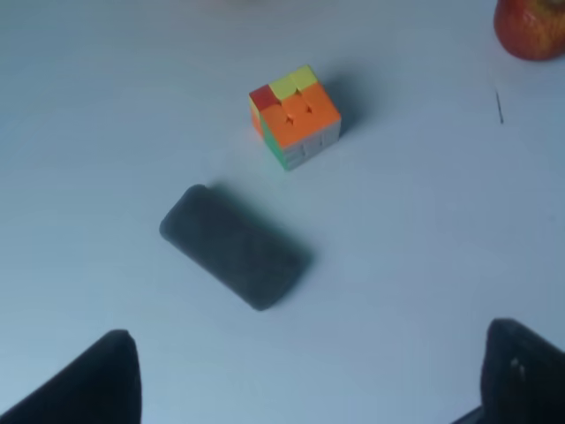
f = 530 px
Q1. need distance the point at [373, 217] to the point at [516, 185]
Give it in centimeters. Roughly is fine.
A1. Around 12 centimeters.

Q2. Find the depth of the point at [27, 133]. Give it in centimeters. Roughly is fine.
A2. Around 48 centimeters.

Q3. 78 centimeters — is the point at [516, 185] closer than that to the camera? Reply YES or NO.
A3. YES.

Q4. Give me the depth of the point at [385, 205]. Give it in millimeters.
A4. Around 454 millimeters.

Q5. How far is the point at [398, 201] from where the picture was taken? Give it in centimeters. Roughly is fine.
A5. Around 45 centimeters.

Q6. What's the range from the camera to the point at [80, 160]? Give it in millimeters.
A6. Around 470 millimeters.

